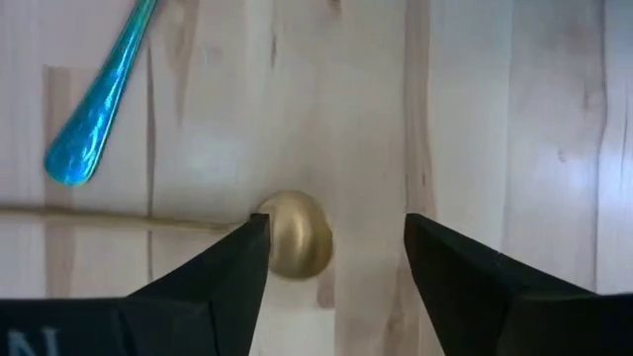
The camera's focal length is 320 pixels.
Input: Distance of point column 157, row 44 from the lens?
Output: 14.2 centimeters
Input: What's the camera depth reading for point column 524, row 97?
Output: 16.5 centimeters
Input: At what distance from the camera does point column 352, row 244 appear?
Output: 15.7 centimeters
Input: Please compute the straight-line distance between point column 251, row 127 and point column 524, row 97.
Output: 13.9 centimeters
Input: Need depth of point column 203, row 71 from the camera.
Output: 14.5 centimeters
